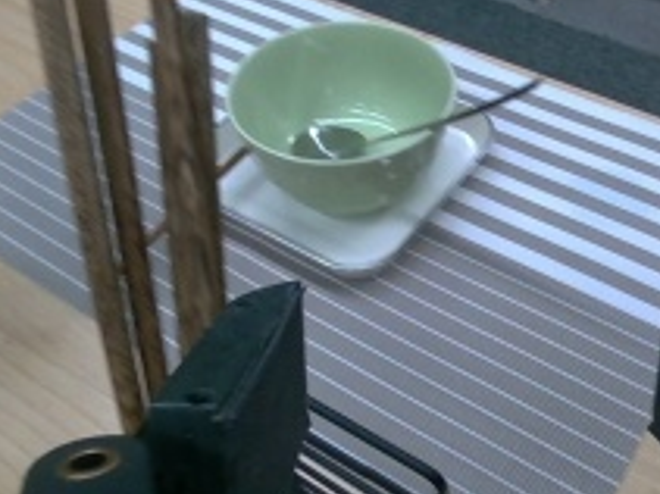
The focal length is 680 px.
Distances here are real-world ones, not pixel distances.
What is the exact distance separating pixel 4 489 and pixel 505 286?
0.255 metres

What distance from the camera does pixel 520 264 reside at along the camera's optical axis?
36.1 centimetres

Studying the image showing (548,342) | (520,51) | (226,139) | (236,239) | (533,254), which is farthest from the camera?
(520,51)

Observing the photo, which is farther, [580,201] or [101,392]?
[580,201]

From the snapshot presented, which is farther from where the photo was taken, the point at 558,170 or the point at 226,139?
the point at 226,139

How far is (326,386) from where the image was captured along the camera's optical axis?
330 mm

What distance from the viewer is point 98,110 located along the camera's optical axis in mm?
164

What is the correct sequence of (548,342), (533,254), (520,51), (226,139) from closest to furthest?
(548,342), (533,254), (226,139), (520,51)

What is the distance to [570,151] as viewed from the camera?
1.348 ft

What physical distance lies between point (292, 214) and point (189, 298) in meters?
0.229

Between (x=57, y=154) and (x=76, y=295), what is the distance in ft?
0.393

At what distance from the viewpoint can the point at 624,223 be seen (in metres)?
0.370

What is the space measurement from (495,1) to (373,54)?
1314 millimetres

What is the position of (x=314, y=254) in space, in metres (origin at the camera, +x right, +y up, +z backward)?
(-0.007, -0.004, -0.364)

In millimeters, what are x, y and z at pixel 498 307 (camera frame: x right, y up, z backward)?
(88, -32, -346)

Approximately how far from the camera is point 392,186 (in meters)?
0.355

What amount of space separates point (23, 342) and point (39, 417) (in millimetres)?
48

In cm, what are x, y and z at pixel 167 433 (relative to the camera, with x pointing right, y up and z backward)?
(-1.6, -1.9, -7.1)

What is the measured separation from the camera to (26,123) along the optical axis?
0.488 m

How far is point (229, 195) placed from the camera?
418 mm

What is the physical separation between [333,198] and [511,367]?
0.125 m

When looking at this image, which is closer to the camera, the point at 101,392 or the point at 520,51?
the point at 101,392

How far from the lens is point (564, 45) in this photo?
144.3cm
